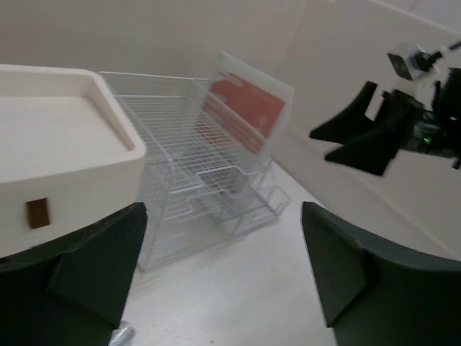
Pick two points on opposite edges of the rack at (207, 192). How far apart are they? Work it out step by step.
Physical span ≈ 39.1 cm
Edge pixels: (183, 78), (216, 244)
Span in the image = √((216 - 183)² + (244 - 78)²) = 169 px
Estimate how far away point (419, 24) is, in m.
0.643
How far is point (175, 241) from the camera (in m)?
0.595
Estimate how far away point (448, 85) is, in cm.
36.1
